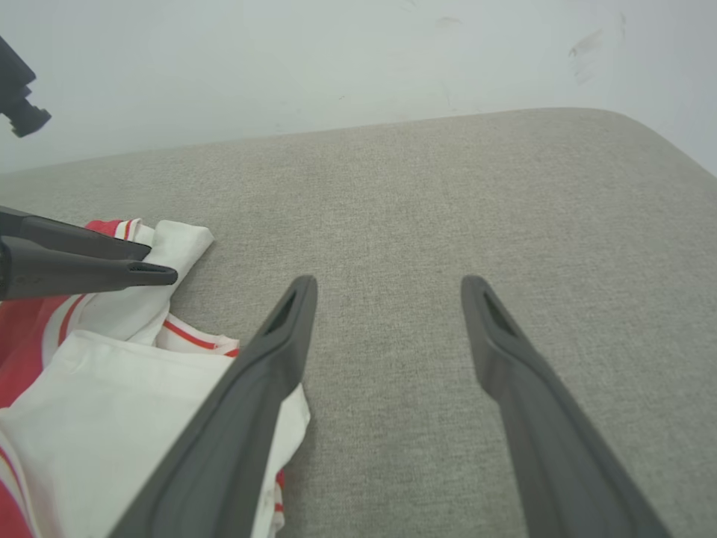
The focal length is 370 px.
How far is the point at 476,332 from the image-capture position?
0.297ft

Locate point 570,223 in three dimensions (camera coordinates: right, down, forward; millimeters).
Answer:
(155, -33, 254)

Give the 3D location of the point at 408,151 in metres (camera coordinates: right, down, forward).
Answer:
(0.049, -0.115, 0.350)

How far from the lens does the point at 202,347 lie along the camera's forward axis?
8.24 inches

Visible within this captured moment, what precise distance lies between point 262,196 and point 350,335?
0.540ft

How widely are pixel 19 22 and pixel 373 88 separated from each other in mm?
486

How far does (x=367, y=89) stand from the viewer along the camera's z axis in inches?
21.47

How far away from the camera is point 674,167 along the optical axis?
0.30 metres

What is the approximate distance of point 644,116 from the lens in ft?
1.84

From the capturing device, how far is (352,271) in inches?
9.48

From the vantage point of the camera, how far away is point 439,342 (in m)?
0.20

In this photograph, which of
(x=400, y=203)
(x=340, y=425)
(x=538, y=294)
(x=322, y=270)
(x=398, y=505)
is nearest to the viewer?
(x=398, y=505)

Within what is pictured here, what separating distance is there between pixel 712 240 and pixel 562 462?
278 mm

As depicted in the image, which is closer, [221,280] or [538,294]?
[538,294]

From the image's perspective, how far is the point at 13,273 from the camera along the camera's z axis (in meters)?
0.16

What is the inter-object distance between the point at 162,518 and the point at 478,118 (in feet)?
1.47

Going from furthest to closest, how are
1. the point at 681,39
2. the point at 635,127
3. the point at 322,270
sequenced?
1. the point at 681,39
2. the point at 635,127
3. the point at 322,270

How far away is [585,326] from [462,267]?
0.08 m

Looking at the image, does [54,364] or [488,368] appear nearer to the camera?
[488,368]

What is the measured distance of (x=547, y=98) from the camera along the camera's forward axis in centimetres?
54.8

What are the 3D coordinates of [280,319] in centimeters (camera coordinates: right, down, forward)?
(-1.9, 1.2, 9.1)

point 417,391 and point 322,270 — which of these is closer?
point 417,391

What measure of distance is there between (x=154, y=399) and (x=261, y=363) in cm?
13.5
